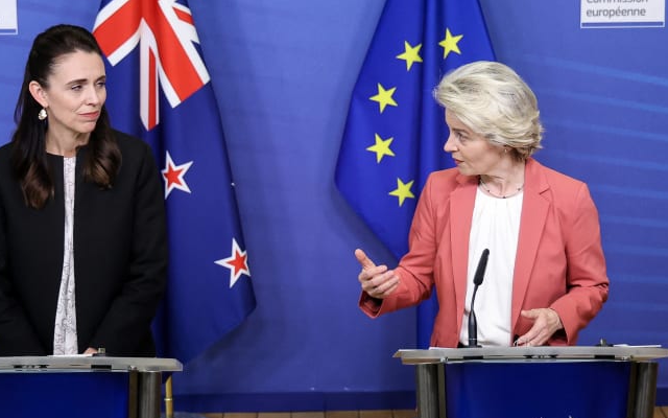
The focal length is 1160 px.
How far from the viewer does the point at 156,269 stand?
123 inches

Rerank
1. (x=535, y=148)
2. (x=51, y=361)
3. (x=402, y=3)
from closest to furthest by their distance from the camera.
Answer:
(x=51, y=361), (x=535, y=148), (x=402, y=3)

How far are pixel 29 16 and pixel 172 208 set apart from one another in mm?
934

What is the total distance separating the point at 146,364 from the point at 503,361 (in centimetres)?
67

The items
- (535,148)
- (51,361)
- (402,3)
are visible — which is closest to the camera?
(51,361)

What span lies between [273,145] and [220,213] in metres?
0.44

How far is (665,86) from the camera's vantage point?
176 inches

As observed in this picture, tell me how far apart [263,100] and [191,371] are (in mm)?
1117

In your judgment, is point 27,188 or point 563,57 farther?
point 563,57

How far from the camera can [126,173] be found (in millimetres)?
3051

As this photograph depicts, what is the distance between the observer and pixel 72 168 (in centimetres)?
302

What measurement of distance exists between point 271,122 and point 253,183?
246 mm

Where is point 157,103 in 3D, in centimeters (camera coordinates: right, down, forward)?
(-63, -37, 408)

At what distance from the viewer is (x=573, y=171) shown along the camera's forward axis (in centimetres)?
452

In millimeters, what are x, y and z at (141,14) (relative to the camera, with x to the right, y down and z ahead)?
(-676, -684, 4040)

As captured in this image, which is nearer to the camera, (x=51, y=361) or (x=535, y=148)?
(x=51, y=361)

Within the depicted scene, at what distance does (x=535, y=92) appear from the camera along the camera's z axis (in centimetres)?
445

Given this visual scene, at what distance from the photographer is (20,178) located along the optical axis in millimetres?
2991

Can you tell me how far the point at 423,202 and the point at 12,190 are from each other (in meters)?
1.07

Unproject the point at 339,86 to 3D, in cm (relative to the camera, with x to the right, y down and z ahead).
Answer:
(2, -47, 442)

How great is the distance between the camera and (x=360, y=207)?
4279 millimetres

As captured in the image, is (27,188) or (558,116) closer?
(27,188)

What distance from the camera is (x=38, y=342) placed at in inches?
119
